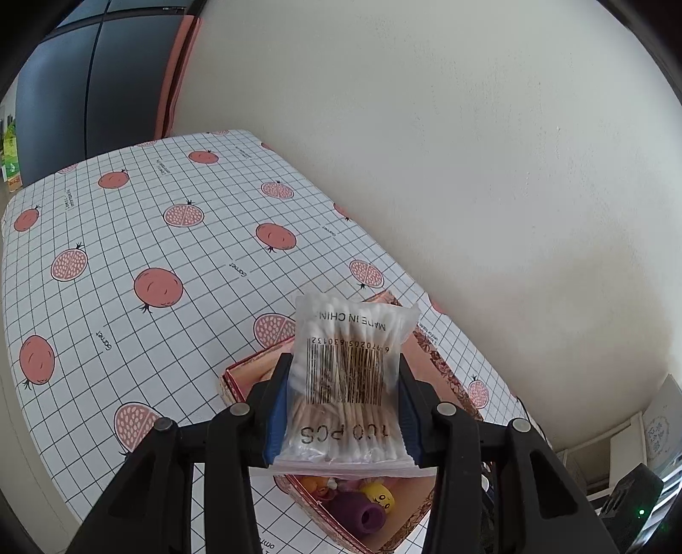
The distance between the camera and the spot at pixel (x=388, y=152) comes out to 20.1 inches.
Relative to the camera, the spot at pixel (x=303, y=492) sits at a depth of 6.4 inches.
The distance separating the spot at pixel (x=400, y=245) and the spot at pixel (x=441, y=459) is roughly 22.3 inches.
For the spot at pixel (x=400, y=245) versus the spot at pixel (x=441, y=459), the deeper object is the spot at pixel (x=400, y=245).
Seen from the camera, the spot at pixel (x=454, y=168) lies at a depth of 17.6 inches.
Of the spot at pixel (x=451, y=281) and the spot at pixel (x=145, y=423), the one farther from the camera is the spot at pixel (x=451, y=281).
